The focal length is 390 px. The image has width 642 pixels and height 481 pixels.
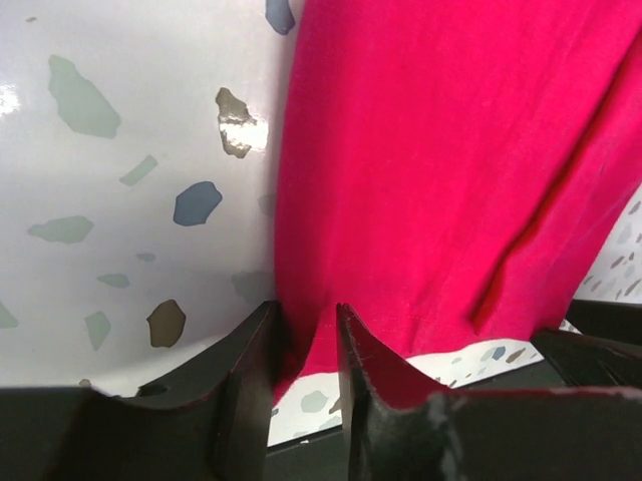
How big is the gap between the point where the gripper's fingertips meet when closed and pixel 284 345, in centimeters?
1.9

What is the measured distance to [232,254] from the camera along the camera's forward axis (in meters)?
0.130

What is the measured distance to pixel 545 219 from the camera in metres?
0.192

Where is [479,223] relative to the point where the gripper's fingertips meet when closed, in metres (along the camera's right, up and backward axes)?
(0.078, 0.033, -0.030)

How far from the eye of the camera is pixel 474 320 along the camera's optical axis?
0.219 metres

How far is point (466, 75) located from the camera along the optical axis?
132mm

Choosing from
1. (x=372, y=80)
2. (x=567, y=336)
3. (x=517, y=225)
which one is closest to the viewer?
(x=372, y=80)

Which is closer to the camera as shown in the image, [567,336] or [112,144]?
[112,144]

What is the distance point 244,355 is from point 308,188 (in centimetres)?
5.6

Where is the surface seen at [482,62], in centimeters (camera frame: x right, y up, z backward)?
(5.2, 6.2, -13.2)

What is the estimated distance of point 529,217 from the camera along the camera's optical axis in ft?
0.638

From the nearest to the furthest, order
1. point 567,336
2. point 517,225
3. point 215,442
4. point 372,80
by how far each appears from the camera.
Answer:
point 215,442 < point 372,80 < point 517,225 < point 567,336

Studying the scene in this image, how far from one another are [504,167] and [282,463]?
0.184 m

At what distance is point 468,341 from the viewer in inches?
9.05

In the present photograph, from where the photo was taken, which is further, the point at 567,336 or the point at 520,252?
the point at 567,336

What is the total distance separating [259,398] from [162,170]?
0.066 metres

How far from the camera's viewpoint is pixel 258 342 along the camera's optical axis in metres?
0.101

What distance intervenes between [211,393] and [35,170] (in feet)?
0.234

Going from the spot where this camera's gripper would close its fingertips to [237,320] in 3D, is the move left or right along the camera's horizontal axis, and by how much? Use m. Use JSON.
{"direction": "left", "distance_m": 0.025}

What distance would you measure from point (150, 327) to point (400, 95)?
0.112m

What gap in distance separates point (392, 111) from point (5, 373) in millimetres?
143

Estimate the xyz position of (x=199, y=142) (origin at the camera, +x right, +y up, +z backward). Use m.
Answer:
(-0.035, 0.028, -0.107)

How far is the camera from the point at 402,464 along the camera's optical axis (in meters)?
0.044

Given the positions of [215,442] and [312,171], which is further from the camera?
[312,171]

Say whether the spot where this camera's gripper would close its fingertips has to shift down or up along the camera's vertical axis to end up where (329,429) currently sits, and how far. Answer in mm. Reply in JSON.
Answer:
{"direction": "down", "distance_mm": 79}

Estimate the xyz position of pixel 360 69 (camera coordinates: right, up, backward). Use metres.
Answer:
(0.009, 0.050, -0.111)

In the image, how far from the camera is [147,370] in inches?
5.44
